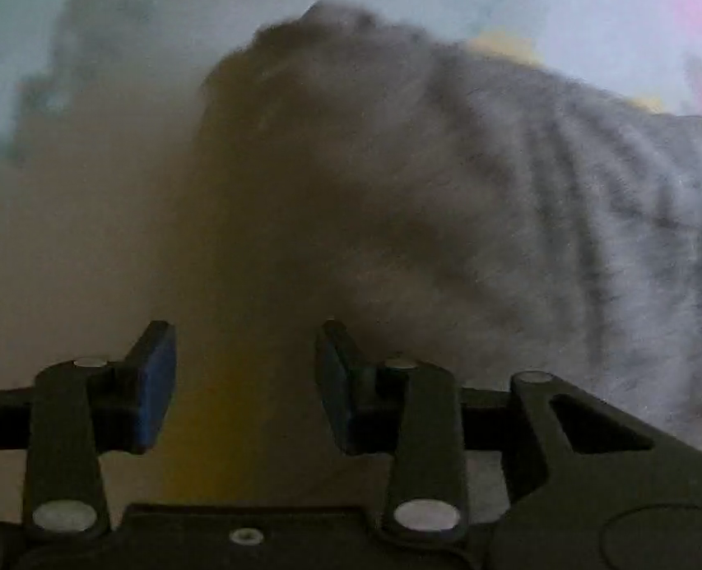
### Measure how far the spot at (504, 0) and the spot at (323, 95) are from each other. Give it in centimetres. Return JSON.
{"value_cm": 18.7}

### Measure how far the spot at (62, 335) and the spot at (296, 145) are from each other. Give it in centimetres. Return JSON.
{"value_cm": 11.8}

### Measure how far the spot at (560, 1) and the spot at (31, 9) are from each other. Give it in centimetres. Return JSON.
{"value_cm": 33.4}

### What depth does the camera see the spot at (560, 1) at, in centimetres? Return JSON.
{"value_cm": 36.6}

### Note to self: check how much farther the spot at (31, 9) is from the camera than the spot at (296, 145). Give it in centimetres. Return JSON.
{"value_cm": 3.6}

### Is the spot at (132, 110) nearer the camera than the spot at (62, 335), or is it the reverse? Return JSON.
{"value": "spot at (62, 335)"}

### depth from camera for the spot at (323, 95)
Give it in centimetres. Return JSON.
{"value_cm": 24.1}

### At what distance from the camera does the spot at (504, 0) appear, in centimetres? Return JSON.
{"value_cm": 35.2}

